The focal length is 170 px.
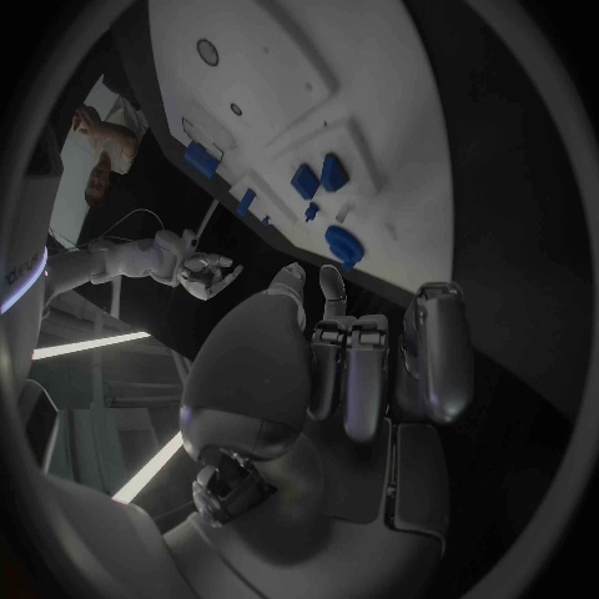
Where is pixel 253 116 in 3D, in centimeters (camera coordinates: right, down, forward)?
(-4.0, -12.2, 10.7)

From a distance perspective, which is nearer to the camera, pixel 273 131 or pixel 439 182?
pixel 439 182

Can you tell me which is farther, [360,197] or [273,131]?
[360,197]

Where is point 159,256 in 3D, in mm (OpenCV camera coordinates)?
(-341, -83, 317)

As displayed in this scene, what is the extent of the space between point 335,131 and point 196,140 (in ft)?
0.74

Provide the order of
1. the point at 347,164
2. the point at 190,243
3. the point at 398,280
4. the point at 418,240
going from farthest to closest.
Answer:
1. the point at 190,243
2. the point at 398,280
3. the point at 418,240
4. the point at 347,164

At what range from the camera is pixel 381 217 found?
144mm

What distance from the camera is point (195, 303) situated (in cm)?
122.6

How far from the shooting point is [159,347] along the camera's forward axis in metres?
2.14

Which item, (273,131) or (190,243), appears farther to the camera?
(190,243)

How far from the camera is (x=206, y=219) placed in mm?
1092

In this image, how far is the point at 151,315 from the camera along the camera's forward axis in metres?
1.05

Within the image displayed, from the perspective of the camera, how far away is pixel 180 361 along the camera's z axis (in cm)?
207.0

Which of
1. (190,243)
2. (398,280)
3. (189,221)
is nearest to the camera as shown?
(398,280)

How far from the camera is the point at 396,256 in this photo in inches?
7.13

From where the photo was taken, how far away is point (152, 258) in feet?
1.01

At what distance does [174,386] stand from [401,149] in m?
3.12

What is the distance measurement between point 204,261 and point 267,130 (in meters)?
0.32

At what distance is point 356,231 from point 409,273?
8.2 centimetres

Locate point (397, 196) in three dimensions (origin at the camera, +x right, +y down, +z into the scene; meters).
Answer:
(0.073, -0.063, 0.109)

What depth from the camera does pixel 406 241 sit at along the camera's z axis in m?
0.15

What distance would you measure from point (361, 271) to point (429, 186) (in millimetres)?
252

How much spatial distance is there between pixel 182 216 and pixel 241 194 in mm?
1062
